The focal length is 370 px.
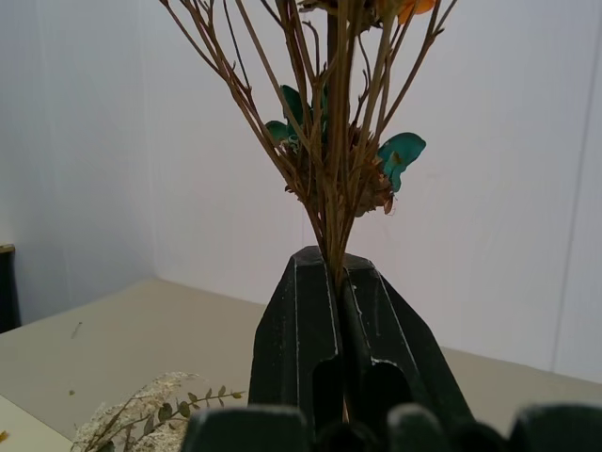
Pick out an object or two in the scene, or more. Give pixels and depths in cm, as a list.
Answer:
- stems [339,188]: 8.2 cm

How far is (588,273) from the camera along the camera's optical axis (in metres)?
0.490

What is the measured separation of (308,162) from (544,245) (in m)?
0.544

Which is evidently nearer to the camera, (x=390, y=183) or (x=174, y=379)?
(x=390, y=183)

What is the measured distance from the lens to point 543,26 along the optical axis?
1.535 ft

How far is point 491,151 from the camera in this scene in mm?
520

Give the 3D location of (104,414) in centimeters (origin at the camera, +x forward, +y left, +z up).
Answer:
(31.3, 16.2, -16.1)

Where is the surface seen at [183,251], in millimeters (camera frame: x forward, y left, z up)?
(842, 253, -62)

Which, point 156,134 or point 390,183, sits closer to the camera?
point 390,183

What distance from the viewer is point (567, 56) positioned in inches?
18.19

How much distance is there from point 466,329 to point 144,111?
0.766 metres

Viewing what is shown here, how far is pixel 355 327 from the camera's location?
66mm

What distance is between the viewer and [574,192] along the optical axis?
0.483 metres

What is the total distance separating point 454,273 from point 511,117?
0.772 ft

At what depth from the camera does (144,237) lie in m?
0.891

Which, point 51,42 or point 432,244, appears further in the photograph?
point 51,42

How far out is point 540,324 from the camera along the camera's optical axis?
20.73 inches

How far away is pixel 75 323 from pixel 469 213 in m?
0.700
